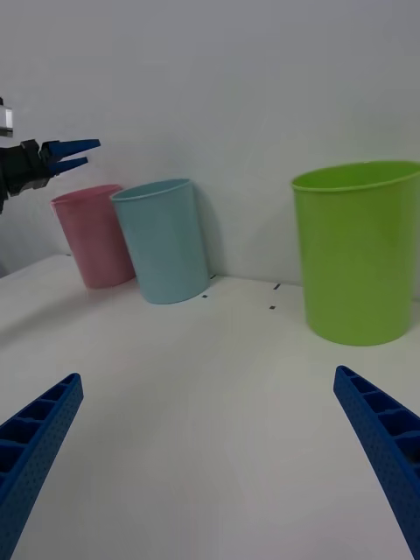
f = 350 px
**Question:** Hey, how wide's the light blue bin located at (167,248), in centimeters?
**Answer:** About 14.7 cm across.

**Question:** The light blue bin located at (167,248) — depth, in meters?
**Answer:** The depth is 0.625 m.

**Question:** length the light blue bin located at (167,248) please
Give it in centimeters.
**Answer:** 25.3 cm end to end.

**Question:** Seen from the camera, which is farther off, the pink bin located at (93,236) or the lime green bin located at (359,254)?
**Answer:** The farther one is the pink bin.

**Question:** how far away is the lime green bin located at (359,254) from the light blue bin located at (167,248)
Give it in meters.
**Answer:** Looks like 0.337 m.

